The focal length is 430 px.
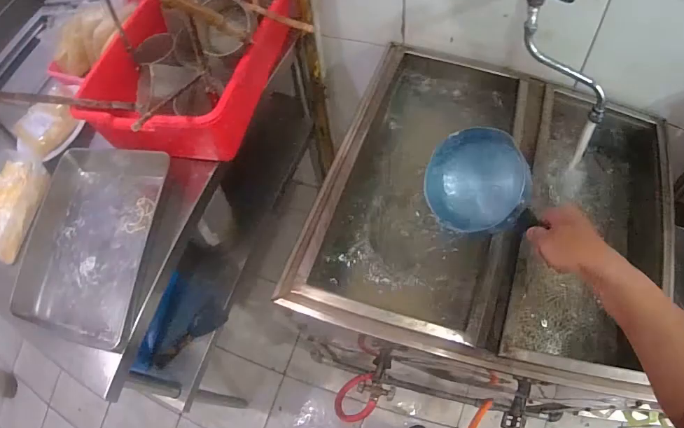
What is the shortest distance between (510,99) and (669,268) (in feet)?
1.584

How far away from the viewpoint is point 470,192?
2.225 feet

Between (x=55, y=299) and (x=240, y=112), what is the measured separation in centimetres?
48.9

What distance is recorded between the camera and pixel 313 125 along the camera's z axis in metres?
1.182

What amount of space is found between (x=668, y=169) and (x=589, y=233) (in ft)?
1.535

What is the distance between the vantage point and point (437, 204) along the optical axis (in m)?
0.669

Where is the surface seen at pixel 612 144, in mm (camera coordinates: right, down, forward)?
(586, -146, 795)

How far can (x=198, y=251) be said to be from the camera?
966mm

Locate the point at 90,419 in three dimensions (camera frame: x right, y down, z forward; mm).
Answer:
(-986, 803, 1326)

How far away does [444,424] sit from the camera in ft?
4.032

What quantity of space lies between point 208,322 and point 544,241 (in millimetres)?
760

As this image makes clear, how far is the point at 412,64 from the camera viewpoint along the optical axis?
885mm

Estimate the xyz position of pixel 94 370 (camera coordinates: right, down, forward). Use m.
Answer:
(-0.414, 0.263, 0.597)

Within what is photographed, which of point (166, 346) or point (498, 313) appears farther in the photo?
point (166, 346)

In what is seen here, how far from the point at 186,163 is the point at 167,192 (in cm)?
6.7

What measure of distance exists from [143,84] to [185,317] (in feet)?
1.696

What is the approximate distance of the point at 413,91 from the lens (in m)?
0.893

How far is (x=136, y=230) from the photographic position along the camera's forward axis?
715 mm

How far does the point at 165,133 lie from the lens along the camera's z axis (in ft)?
2.172
